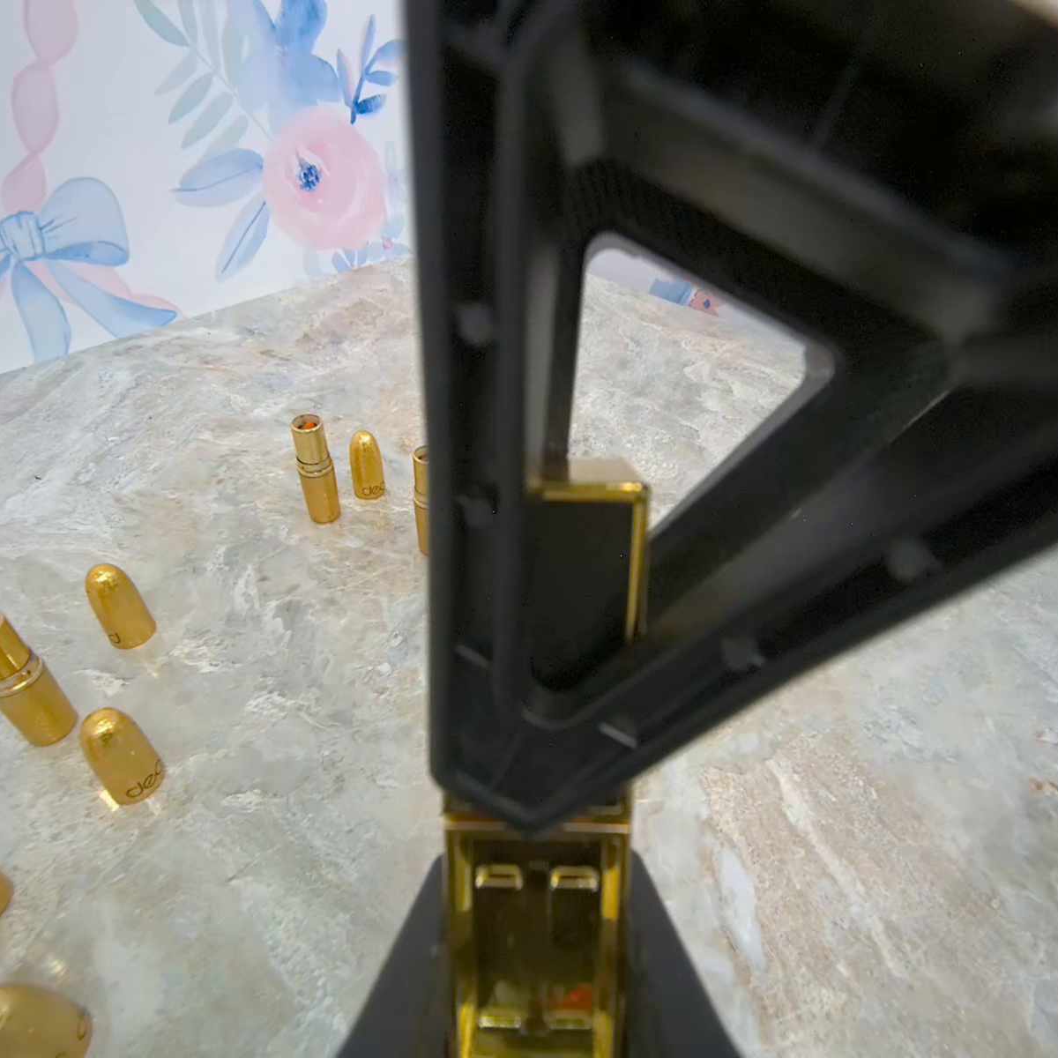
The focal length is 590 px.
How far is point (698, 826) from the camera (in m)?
0.238
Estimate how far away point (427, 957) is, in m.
0.069
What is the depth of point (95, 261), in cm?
49.0
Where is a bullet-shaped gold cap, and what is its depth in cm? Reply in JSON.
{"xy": [117, 604], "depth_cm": 27.0}
